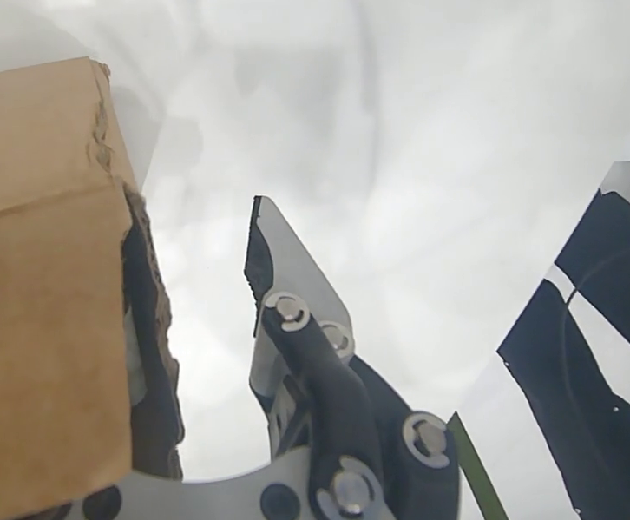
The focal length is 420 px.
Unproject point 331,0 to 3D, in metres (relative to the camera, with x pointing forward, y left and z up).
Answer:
(0.131, -0.007, 0.084)

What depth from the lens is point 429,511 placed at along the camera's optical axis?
0.07 m

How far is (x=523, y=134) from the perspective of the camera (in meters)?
0.20

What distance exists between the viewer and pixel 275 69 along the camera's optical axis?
14.0 cm

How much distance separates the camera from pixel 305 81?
147mm

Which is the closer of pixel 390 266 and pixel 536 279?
pixel 390 266

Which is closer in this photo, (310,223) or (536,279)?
(310,223)

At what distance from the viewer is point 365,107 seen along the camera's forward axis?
0.16 metres

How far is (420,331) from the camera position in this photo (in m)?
0.28

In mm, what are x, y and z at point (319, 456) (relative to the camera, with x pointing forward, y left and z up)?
(69, 0, -30)

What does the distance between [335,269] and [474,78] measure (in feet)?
0.34

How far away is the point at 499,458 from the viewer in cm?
227.8

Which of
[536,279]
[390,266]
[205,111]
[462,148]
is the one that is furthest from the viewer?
[536,279]

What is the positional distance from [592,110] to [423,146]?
75 millimetres

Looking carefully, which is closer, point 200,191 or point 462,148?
point 200,191

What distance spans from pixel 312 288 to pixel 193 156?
0.08 metres

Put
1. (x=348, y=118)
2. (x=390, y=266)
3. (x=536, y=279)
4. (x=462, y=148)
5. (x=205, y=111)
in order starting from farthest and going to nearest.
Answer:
(x=536, y=279) > (x=390, y=266) > (x=462, y=148) > (x=348, y=118) > (x=205, y=111)

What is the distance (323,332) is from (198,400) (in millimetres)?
206

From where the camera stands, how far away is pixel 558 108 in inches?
7.57

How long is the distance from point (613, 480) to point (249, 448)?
0.63m

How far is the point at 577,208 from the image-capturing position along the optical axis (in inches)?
9.51

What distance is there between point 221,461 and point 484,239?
252 millimetres

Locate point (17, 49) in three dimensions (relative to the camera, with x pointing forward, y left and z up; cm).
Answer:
(10.5, 9.2, 6.6)
